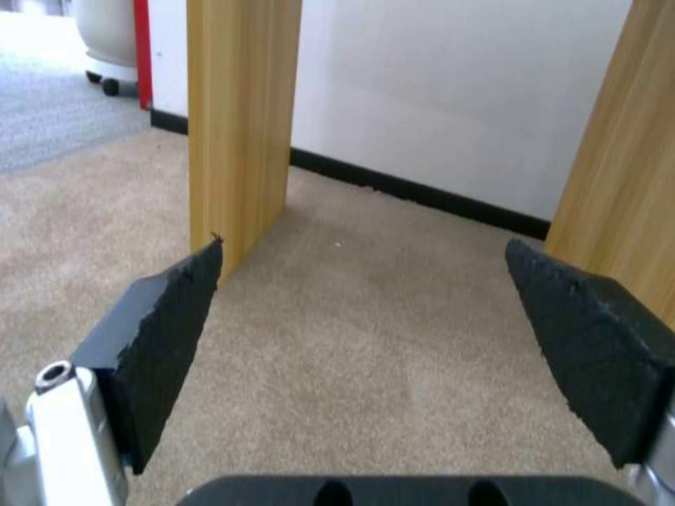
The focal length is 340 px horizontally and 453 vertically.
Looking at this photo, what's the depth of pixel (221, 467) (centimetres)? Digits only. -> 38.9
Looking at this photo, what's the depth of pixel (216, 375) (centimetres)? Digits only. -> 48.1
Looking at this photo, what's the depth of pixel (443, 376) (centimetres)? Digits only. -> 55.0
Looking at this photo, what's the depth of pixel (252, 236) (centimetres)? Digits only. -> 74.1
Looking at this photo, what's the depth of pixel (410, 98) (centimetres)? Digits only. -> 103.8
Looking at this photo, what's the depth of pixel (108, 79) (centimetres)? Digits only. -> 156.0
